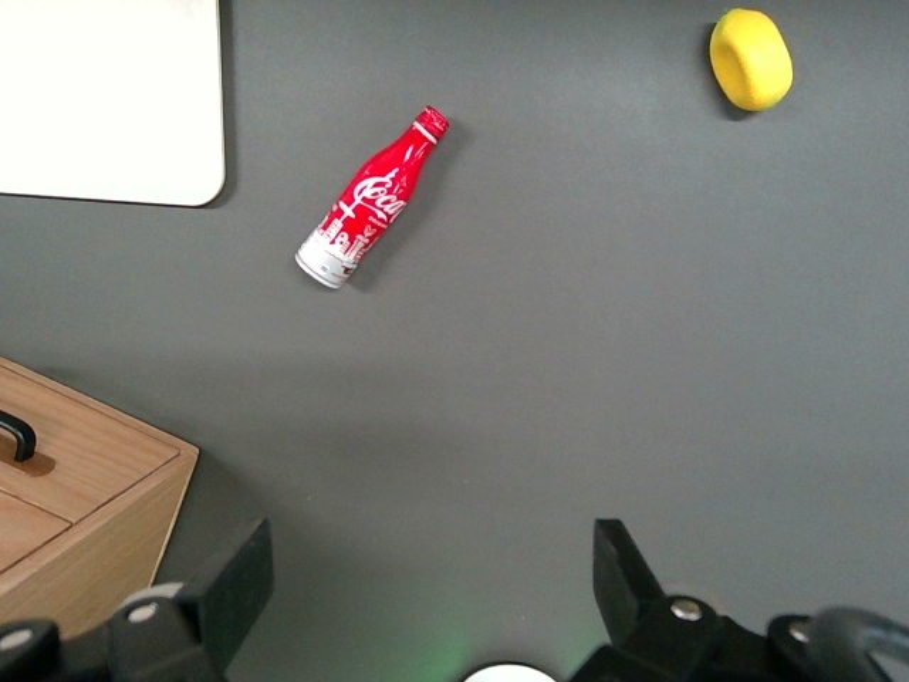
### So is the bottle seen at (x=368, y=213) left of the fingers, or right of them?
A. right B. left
B. left

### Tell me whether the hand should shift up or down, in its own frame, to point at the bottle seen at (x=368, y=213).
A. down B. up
B. up

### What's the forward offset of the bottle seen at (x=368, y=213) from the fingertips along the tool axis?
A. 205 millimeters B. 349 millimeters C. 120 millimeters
B. 349 millimeters

